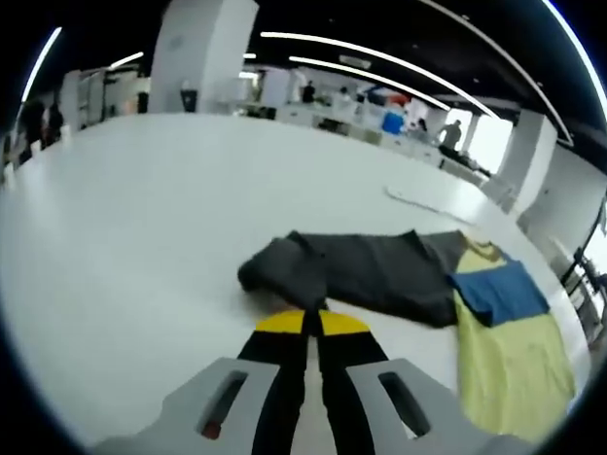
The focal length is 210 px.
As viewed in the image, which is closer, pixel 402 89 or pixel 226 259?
pixel 226 259

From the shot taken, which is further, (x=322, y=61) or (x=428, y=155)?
(x=322, y=61)

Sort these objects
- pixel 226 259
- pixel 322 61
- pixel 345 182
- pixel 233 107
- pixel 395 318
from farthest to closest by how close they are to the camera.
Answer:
pixel 322 61, pixel 233 107, pixel 345 182, pixel 226 259, pixel 395 318

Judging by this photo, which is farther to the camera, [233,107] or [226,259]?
[233,107]

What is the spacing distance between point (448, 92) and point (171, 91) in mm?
6789

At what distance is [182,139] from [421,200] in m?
0.623

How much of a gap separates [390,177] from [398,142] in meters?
1.857

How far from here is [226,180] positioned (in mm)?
298

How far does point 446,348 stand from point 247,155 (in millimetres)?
460

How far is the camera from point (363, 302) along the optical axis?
162mm

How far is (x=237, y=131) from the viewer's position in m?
0.598

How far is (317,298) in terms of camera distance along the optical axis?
0.136 m

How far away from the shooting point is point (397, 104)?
4.932 metres

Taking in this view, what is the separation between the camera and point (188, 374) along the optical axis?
8.8 cm

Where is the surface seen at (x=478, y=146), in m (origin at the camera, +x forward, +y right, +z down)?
(3.658, 4.604, -2.124)

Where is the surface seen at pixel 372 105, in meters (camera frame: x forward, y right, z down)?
(1.934, 0.763, -1.370)

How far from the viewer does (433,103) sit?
15.362 feet

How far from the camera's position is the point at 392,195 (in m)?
0.380

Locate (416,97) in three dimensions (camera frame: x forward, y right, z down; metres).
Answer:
(4.846, 3.565, -4.105)

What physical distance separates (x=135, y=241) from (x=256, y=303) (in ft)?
0.473

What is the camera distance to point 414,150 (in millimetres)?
1965

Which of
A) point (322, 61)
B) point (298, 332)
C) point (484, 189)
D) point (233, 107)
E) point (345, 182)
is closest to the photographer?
point (298, 332)

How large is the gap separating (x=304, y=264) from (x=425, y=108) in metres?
6.972
